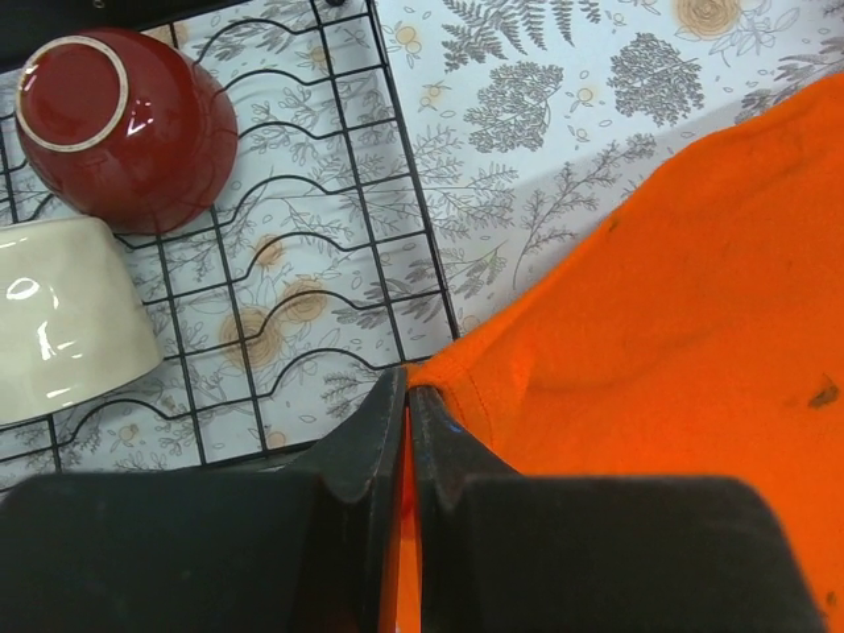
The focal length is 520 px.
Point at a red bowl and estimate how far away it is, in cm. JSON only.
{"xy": [127, 125], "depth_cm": 25.5}
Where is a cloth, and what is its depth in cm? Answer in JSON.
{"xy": [678, 350], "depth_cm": 28.7}
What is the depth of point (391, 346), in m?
0.32
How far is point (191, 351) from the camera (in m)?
0.32
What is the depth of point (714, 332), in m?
0.29
